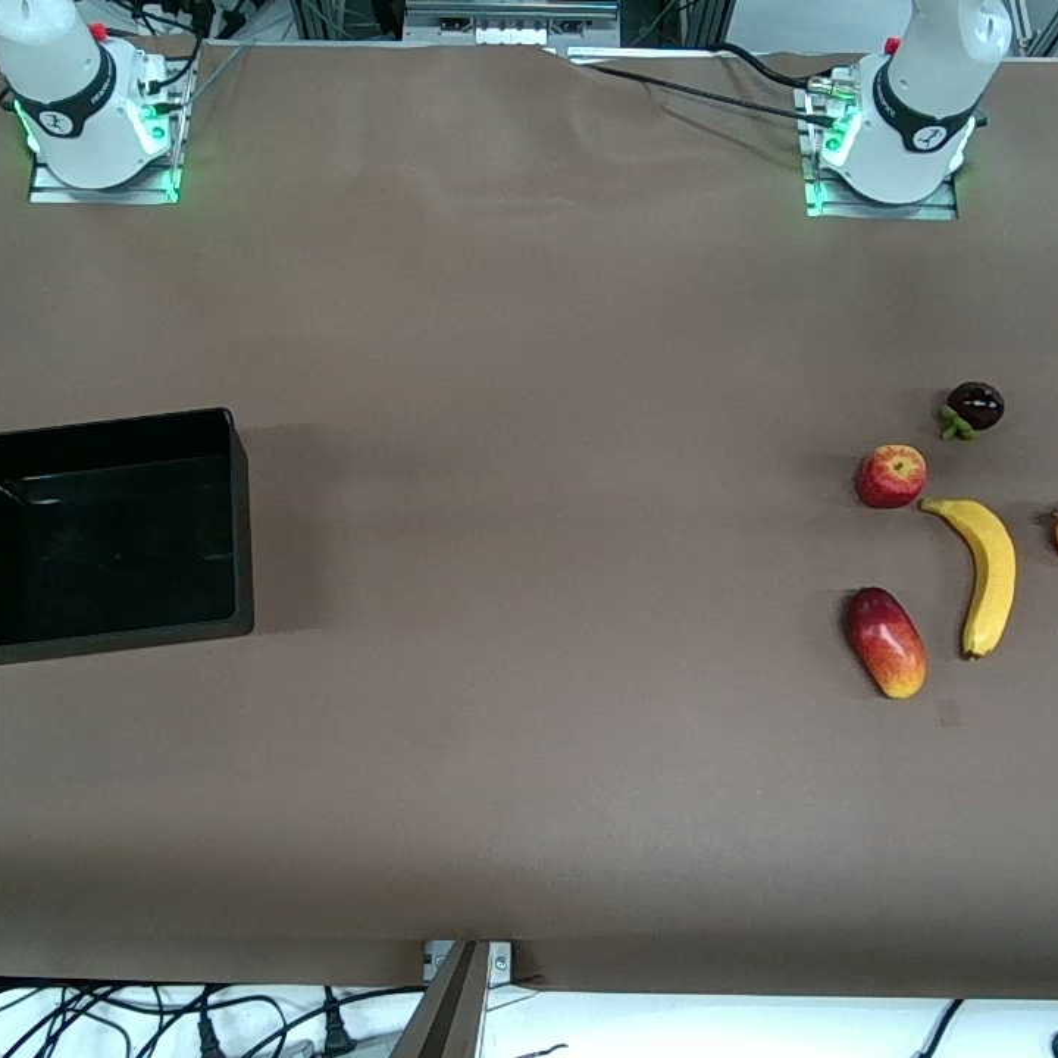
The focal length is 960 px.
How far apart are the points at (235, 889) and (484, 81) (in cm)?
106.6
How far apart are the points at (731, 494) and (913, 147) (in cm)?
49.3
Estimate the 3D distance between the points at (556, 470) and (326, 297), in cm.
37.1
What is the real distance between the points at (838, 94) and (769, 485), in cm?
55.7
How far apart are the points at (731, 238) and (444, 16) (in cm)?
132.3
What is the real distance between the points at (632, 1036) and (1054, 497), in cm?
77.1
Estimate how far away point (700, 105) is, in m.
1.31
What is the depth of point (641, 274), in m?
1.22
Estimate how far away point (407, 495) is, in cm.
112.7
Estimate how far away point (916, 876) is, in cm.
99.3
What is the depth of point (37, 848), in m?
1.00
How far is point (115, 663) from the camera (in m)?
1.06
